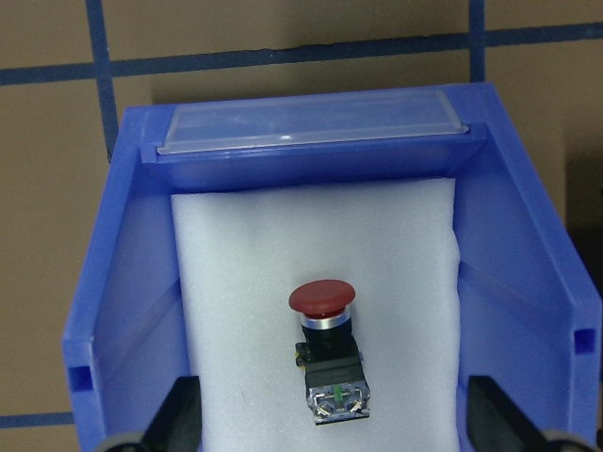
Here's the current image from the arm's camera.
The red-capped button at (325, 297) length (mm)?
I'd guess 37 millimetres.
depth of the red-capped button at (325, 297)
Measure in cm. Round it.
25 centimetres from the camera.
